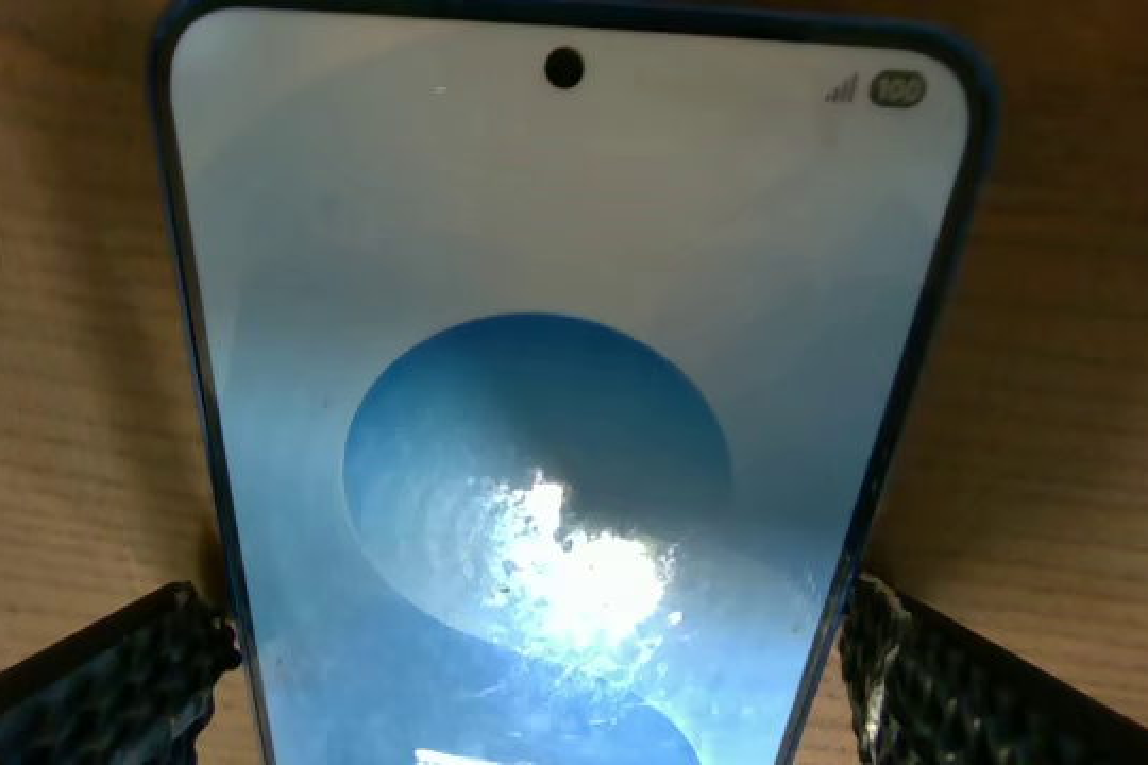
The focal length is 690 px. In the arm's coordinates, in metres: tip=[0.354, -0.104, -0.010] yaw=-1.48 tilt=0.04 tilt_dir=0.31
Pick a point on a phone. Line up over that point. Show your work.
Phone: pixel (566, 226)
Going straight down, the gripper lands at: (530, 627)
Offset right in the image ≈ 0.003 m
Offset up in the image ≈ 0.056 m
Image right, in the arm's axes = (cos(yaw), sin(yaw)) = (cos(-1.48), sin(-1.48)) = (0.091, -0.996)
Image up, in the arm's axes = (-sin(yaw), cos(yaw)) = (0.996, 0.091)
Move = offset right × image right + offset up × image up = 0.003 × (0.091, -0.996) + 0.056 × (0.996, 0.091) = (0.056, 0.002) m
New position = tip + move = (0.354, -0.104) + (0.056, 0.002) = (0.410, -0.102) m
Length of the move = √(0.056² + 0.002²) = 0.056 m
Lined up before the move (within 0.02 m)? 0.056 ≥ 0.02, so no
